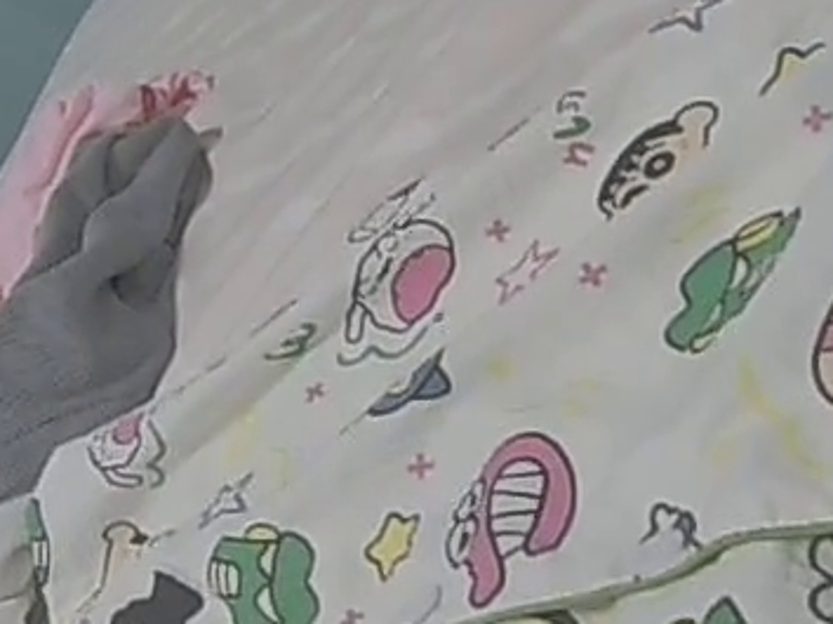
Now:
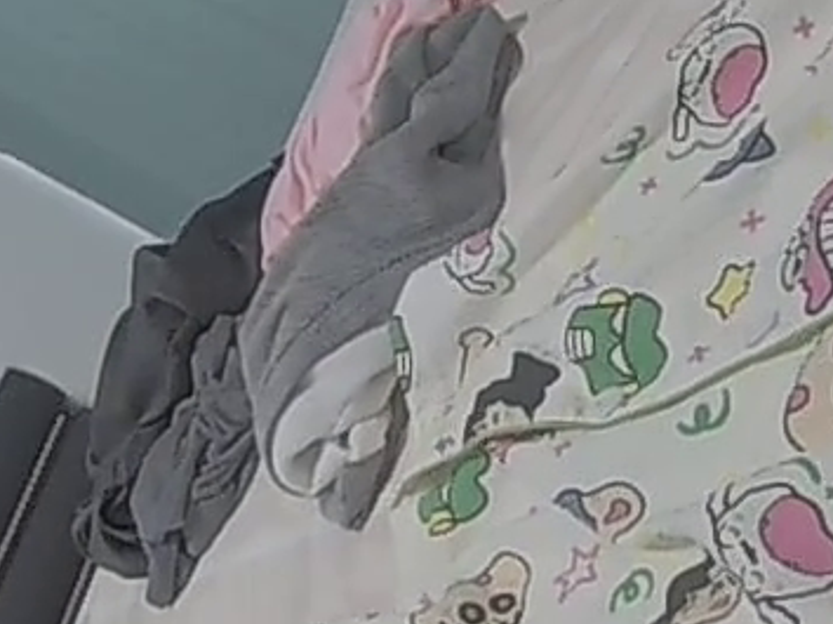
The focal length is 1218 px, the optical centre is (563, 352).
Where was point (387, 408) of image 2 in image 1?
[25, 594]
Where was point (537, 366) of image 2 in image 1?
[179, 592]
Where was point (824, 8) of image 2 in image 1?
[523, 211]
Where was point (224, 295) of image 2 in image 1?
out of view
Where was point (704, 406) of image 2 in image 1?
out of view
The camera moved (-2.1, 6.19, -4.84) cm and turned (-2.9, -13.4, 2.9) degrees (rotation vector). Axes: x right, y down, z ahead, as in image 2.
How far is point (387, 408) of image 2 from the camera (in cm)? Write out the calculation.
In image 1: (25, 594)
Lens distortion: too large to triangulate
Depth ≈ 64.4 cm
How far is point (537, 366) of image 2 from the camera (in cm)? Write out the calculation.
In image 1: (179, 592)
Lens distortion: too large to triangulate
Depth ≈ 49.4 cm
